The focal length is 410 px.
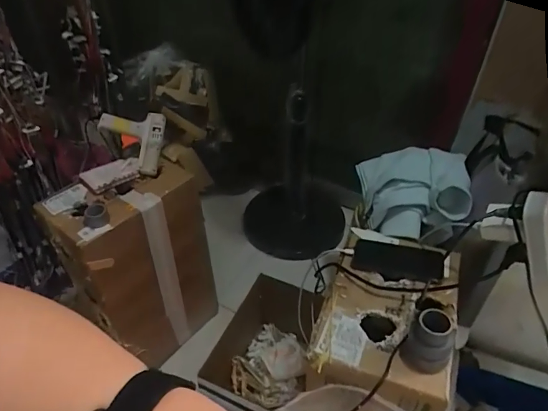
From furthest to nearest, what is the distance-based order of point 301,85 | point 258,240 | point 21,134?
point 258,240
point 301,85
point 21,134

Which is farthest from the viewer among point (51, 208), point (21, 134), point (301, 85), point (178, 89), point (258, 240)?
point (258, 240)

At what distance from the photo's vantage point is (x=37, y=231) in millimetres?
1131

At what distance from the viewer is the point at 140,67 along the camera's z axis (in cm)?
193.4

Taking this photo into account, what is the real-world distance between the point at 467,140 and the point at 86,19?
128.4 cm

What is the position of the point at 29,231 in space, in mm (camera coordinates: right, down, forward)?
(-692, 73, 1114)

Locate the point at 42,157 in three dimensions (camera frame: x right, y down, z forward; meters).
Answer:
(-0.692, -0.144, 1.177)

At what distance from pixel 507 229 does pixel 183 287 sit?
842mm

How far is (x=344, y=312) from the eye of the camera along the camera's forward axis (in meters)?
0.72

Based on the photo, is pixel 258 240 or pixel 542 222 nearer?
pixel 542 222

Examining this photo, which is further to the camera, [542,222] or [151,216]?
[151,216]

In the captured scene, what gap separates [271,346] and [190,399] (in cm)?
108.2

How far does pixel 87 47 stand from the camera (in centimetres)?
126.3

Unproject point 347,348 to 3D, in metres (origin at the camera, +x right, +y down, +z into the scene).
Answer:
(0.118, 0.233, 0.668)

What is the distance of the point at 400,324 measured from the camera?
70.1 centimetres

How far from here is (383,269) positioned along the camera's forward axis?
79.8 cm

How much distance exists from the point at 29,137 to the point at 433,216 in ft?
3.48

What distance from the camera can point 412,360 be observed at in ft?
2.12

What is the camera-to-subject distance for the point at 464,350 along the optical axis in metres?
0.96

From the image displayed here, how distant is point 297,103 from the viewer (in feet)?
4.69

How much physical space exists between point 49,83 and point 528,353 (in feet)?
7.32

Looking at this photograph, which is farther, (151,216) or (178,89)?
(178,89)

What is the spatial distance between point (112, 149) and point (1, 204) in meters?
0.52
